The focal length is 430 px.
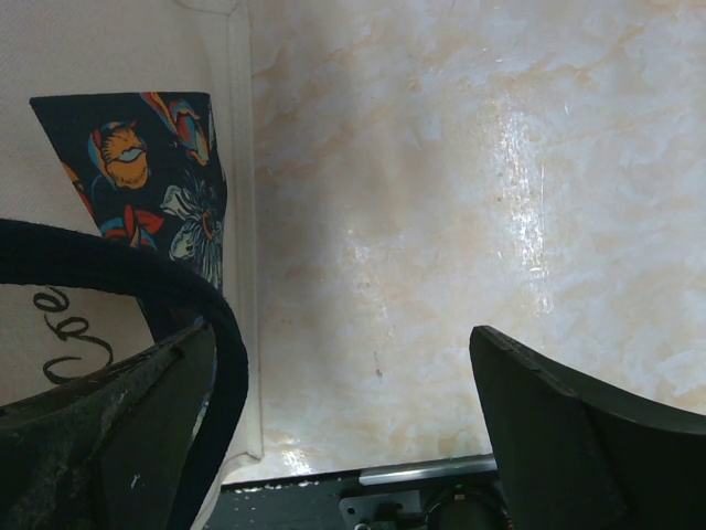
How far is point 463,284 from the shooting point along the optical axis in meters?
0.288

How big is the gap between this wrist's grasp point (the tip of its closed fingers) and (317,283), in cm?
15.6

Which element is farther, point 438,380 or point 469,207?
point 438,380

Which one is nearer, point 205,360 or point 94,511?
point 94,511

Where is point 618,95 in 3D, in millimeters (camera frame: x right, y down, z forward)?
(148, -96, 238)

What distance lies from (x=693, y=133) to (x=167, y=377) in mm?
289

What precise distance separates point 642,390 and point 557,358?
6.2 cm

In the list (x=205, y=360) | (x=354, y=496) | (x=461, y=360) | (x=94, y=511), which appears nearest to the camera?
(x=94, y=511)

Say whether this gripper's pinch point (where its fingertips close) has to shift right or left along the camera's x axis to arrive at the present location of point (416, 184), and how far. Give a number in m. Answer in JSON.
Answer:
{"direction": "right", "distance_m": 0.043}

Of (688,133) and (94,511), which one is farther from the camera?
(688,133)

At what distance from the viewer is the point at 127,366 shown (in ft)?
0.333

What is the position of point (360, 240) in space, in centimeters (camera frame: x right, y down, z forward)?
(0.5, -1.9, 28.8)

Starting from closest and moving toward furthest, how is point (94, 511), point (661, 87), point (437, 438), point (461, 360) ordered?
point (94, 511)
point (661, 87)
point (461, 360)
point (437, 438)

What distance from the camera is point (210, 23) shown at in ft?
0.835

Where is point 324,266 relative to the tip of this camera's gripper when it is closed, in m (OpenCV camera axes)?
(-0.016, -0.022, 0.149)

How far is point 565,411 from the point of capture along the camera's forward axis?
0.085m

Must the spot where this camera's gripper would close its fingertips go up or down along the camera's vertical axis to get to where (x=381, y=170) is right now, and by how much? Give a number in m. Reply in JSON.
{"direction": "up", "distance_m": 0.082}

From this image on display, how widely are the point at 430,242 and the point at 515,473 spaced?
185mm

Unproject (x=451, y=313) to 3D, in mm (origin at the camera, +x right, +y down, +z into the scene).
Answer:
(68, 30, 296)

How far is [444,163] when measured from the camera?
0.866 feet

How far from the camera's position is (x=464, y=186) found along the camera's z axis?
0.875 ft

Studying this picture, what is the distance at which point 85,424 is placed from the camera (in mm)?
76

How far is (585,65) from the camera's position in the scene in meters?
0.235

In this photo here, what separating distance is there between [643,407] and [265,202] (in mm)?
249

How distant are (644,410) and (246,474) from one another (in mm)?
365

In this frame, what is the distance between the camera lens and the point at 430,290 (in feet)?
0.961
